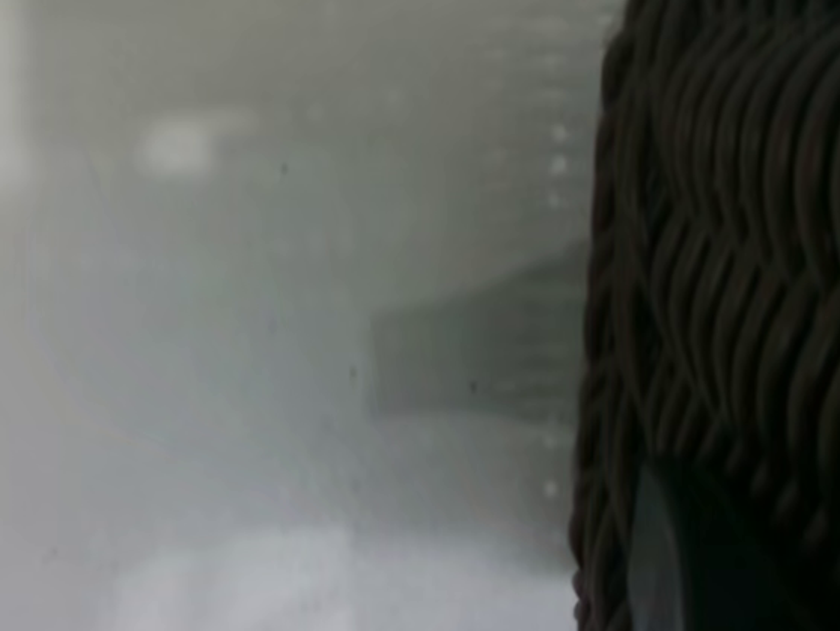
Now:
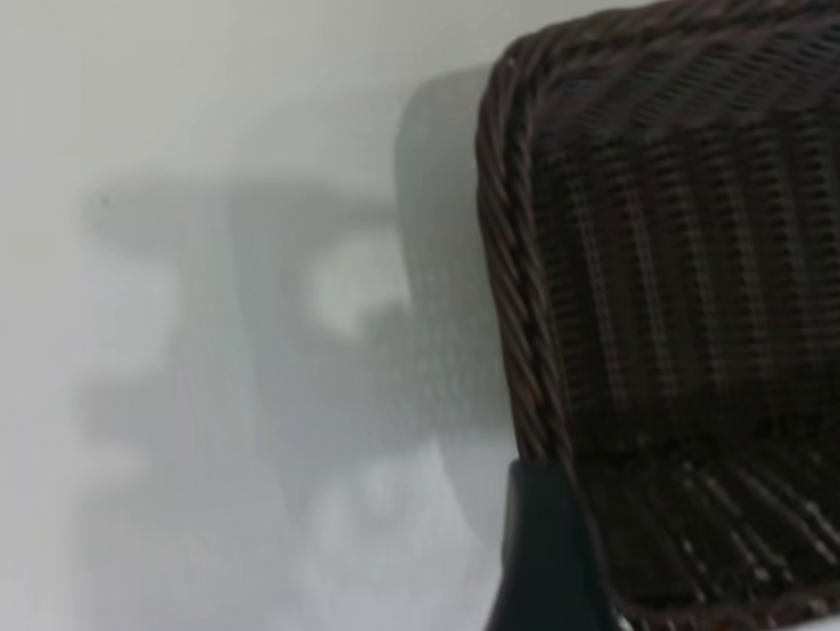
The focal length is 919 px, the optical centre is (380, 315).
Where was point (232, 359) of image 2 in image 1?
out of view
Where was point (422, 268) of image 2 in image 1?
[393, 157]
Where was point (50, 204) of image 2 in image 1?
out of view
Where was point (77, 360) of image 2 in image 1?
out of view
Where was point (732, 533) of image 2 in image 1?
out of view
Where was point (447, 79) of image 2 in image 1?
out of view
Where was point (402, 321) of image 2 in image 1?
[330, 263]
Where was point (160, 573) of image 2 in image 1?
out of view
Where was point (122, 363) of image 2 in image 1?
out of view
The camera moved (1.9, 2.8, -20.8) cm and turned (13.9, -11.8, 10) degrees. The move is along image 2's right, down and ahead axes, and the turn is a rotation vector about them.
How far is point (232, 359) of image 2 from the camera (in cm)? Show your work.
Match in image 1: out of view, so can't triangulate
Depth ≈ 36.9 cm
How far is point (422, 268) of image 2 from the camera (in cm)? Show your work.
Match in image 1: (393, 157)
Lens distortion: small
Corrected for the turn = (393, 157) rotated by (-13.9, 11.8, -10) degrees = (576, 364)
Parallax in x = 576 − 422 = 154 px
Pixels from centre = 576 − 380 = 196 px
Depth = (focal length × move right − pixels from centre × move ahead) ÷ parallax = (919 × 1.9 − 196 × (-20.8)) ÷ 154 = (1746.1 − (-4076.8)) ÷ 154 = 5822.9 ÷ 154 = 37.8 cm
